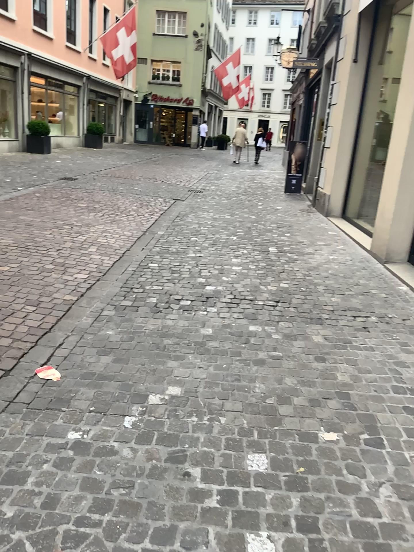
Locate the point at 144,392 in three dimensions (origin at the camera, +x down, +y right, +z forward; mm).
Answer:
(660, -332, 2473)

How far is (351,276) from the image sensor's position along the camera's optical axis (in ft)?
15.8

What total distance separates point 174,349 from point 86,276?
5.19 feet

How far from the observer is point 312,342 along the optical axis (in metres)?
3.17

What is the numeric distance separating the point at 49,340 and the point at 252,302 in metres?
1.67

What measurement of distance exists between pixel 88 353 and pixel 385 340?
6.74 ft

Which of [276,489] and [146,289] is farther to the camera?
[146,289]

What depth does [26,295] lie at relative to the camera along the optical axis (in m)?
3.66

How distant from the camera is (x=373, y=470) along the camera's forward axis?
6.45 ft

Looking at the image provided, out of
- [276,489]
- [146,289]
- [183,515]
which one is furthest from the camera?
[146,289]

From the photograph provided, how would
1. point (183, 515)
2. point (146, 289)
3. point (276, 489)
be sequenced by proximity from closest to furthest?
1. point (183, 515)
2. point (276, 489)
3. point (146, 289)

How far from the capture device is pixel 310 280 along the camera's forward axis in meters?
4.53

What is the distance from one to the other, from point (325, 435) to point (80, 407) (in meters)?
1.21

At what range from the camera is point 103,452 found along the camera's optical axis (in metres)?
1.98

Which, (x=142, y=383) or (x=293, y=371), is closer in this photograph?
(x=142, y=383)

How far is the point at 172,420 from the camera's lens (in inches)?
88.3

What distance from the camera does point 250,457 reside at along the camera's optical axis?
6.59ft

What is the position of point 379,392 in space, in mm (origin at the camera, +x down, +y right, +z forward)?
(688, 974, 2580)

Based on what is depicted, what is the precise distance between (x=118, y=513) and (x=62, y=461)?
0.38 metres

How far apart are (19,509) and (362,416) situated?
5.36 feet

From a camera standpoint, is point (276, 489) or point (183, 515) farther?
point (276, 489)

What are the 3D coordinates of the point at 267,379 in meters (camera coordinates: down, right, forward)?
(0.64, 0.36, 2.67)

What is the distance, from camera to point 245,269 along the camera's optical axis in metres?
4.75
